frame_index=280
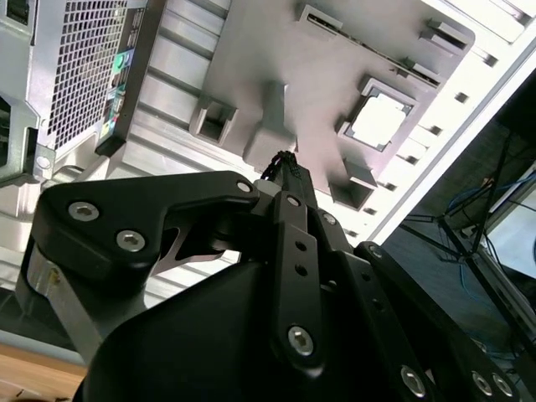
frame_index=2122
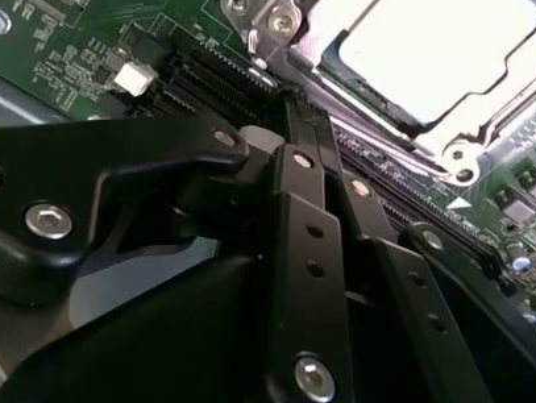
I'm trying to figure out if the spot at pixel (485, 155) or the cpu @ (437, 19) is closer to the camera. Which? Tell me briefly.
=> That would be the cpu @ (437, 19).
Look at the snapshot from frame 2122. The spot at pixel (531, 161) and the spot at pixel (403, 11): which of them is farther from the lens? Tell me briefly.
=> Probably the spot at pixel (531, 161).
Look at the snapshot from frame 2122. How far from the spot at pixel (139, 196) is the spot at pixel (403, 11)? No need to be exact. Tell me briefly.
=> approx 3 in
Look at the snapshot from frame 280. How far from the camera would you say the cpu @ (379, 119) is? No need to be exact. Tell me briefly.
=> Roughly 13 in.
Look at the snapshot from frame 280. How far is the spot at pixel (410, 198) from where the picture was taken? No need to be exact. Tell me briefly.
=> Somewhere near 16 in.
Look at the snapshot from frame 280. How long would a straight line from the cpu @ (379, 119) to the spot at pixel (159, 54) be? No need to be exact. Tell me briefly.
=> Roughly 9 in.
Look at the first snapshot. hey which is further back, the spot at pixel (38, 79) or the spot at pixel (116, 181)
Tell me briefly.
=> The spot at pixel (38, 79), I'd say.
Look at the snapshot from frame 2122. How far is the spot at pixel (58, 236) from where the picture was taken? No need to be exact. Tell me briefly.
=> It's about 3 in away.
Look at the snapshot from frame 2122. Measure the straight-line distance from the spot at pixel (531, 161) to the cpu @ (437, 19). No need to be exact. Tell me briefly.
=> approx 3 in
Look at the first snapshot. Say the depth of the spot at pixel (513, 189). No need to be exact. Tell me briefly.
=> I'd say 42 in.
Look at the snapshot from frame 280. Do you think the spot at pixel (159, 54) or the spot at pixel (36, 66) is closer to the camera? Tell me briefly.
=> It's the spot at pixel (36, 66).
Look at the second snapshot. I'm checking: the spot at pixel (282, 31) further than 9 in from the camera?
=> No.
